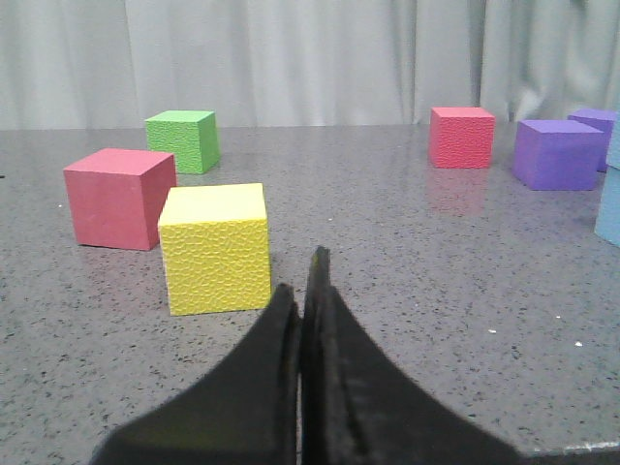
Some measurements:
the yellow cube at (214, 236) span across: 58 mm
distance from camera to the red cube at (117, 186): 344 mm
